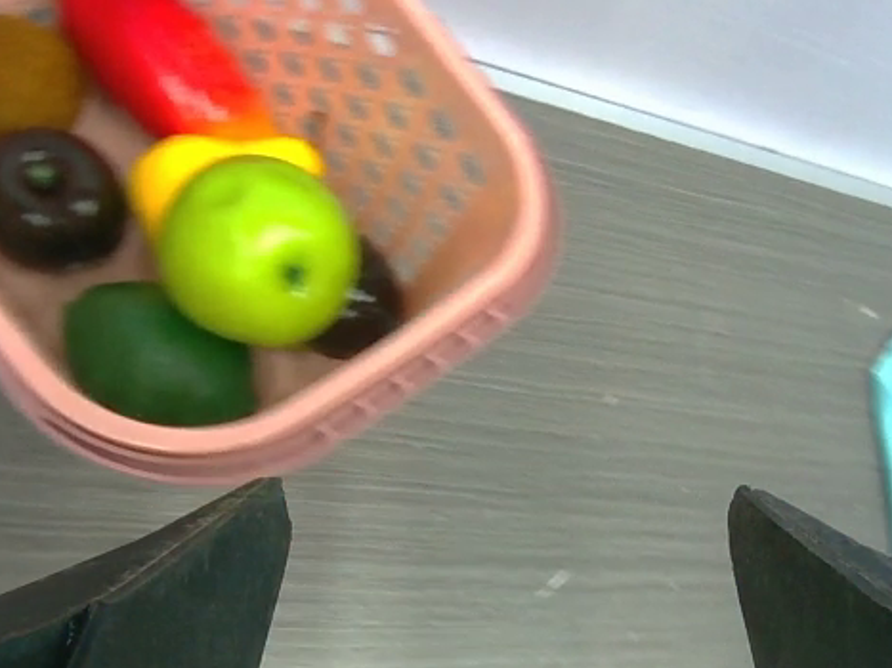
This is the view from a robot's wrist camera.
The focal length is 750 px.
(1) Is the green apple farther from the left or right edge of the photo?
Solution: right
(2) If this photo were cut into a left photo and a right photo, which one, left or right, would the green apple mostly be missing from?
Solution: right
